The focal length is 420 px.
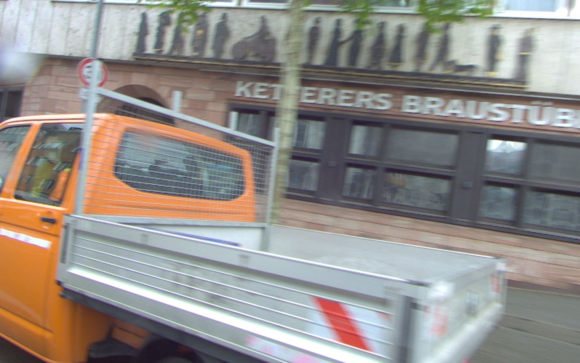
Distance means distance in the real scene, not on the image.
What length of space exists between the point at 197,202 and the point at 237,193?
1.28 feet

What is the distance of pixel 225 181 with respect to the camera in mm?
3192

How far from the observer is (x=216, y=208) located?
3.17 meters

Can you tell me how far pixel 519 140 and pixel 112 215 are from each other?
30.3 ft

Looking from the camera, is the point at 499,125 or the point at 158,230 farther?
the point at 499,125

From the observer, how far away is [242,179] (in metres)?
3.29

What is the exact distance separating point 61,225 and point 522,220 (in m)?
9.00

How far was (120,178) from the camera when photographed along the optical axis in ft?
8.05

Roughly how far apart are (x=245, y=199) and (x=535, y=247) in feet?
25.9

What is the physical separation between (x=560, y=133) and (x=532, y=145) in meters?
0.62

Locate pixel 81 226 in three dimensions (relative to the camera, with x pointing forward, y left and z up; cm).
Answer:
(262, 127, -27)

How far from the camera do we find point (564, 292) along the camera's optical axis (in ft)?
27.9

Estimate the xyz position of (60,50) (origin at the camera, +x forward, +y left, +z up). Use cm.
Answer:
(1275, 668, 367)

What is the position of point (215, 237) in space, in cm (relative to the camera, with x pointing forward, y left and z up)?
(314, 55, -40)

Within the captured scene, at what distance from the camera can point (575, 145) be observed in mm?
8877

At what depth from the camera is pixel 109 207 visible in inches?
95.1

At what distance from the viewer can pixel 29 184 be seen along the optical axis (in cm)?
309

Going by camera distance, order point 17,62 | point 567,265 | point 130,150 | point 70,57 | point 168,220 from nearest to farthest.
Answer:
1. point 130,150
2. point 168,220
3. point 567,265
4. point 70,57
5. point 17,62

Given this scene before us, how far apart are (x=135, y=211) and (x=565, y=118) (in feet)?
30.7

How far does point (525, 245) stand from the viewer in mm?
8805

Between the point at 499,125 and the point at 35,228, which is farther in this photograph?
the point at 499,125

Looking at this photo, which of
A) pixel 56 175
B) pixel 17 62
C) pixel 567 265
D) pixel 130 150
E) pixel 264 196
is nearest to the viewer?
pixel 130 150

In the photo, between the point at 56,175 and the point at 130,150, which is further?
the point at 56,175
